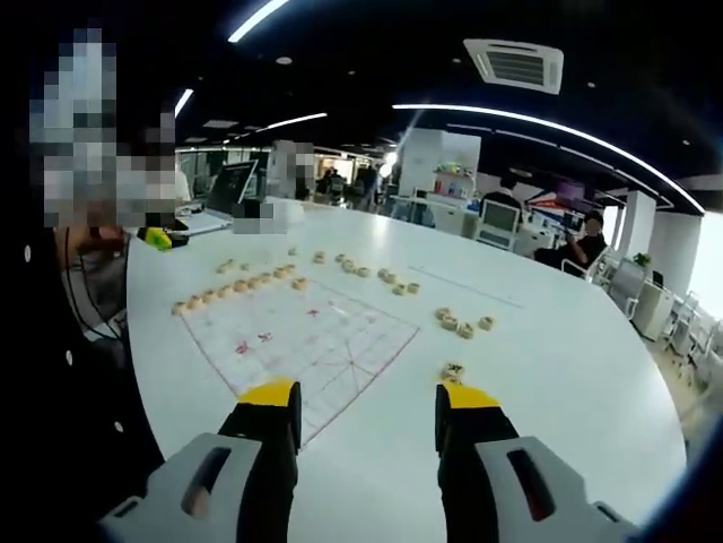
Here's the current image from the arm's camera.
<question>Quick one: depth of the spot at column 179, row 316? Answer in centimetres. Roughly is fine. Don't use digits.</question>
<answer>twenty-seven centimetres</answer>
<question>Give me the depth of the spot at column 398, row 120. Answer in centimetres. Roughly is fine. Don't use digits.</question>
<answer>four hundred fifty centimetres</answer>
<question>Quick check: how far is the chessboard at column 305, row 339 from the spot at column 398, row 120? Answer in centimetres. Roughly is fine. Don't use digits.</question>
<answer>five hundred fifty-one centimetres</answer>
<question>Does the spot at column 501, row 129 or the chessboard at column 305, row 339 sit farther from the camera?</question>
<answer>the spot at column 501, row 129</answer>
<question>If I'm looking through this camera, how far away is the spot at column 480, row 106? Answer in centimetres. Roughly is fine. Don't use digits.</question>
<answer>two hundred eighty-five centimetres</answer>
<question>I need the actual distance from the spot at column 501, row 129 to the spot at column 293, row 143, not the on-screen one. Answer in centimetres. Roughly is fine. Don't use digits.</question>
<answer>four hundred sixty-five centimetres</answer>
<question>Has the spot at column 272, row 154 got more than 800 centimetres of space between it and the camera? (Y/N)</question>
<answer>N</answer>
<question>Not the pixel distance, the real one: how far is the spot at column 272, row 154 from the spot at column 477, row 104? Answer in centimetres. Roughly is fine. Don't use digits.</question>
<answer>four hundred fifty-five centimetres</answer>
